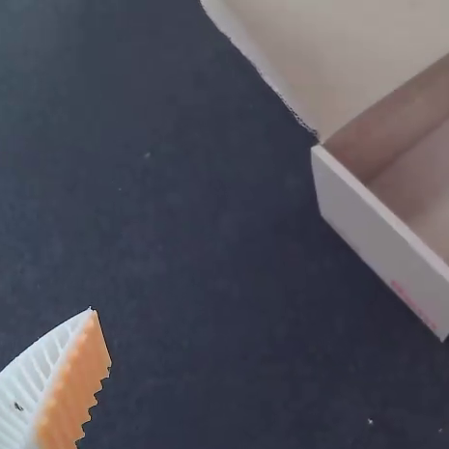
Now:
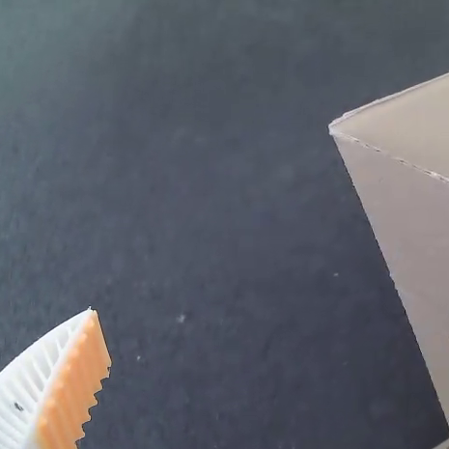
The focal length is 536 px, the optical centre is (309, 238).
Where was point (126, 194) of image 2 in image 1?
[98, 93]
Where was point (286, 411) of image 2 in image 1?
[227, 195]
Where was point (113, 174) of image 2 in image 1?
[87, 84]
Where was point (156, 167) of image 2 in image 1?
[118, 72]
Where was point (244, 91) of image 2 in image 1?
[173, 13]
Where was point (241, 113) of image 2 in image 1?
[173, 27]
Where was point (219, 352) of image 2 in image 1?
[176, 169]
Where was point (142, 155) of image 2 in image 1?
[107, 68]
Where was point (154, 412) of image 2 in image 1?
[134, 220]
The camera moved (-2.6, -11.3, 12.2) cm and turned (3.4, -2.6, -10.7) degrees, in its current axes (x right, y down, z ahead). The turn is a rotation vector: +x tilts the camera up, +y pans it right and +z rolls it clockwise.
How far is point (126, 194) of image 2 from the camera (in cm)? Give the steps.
Same point in image 1: (98, 93)
Lens distortion: too large to triangulate
Depth ≈ 34.8 cm
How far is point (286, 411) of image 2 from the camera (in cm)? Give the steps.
Same point in image 1: (227, 195)
Lens distortion: too large to triangulate
Depth ≈ 27.8 cm
